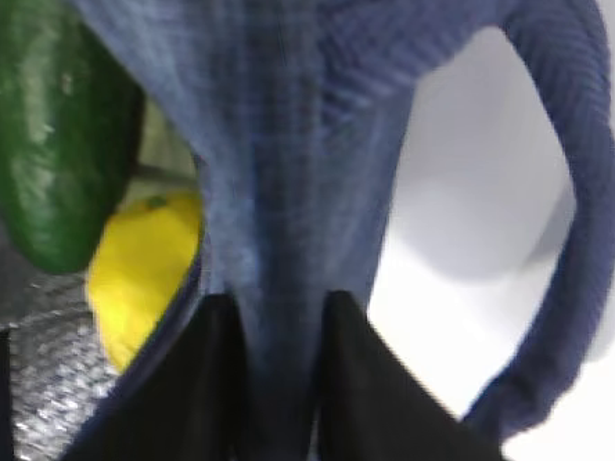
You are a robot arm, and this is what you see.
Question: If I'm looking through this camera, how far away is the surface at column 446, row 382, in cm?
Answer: 23.1 centimetres.

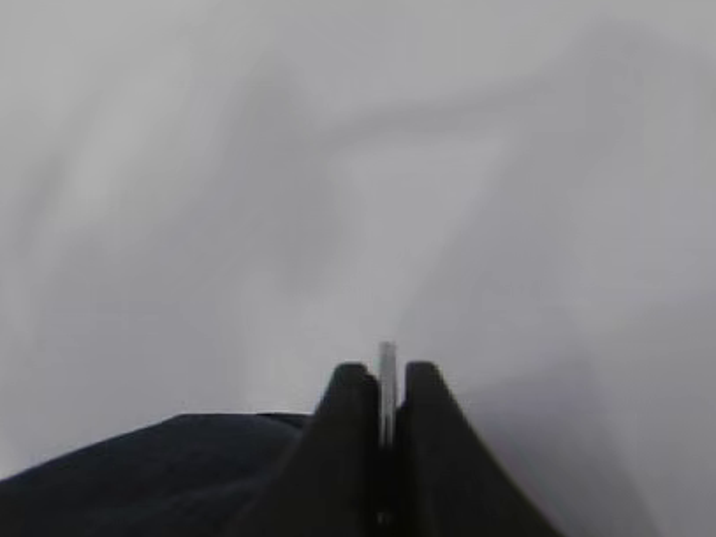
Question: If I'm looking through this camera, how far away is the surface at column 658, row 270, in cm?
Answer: 25.5 centimetres.

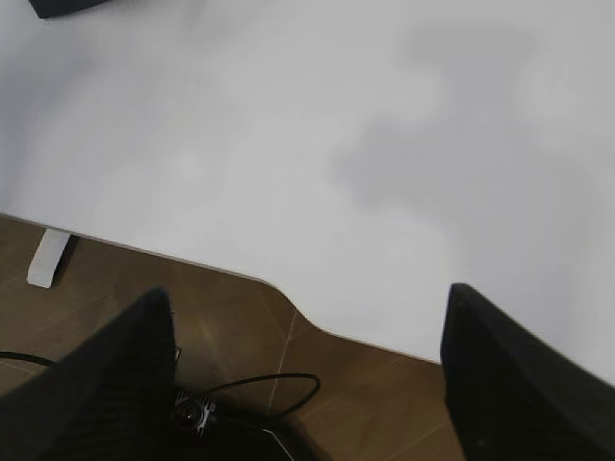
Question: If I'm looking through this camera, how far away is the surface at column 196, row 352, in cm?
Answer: 118.7 centimetres.

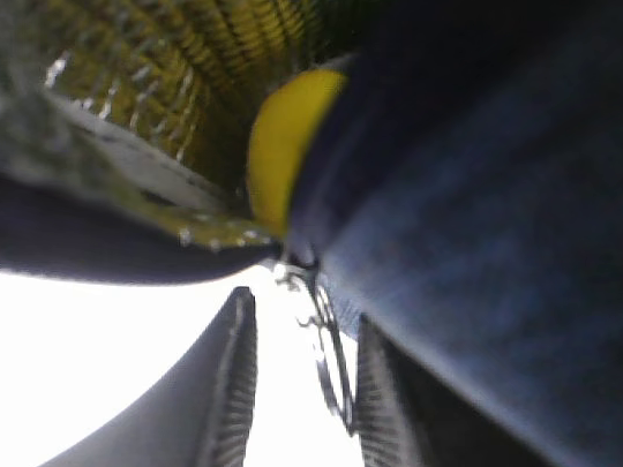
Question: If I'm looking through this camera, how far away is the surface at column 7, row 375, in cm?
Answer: 19.9 centimetres.

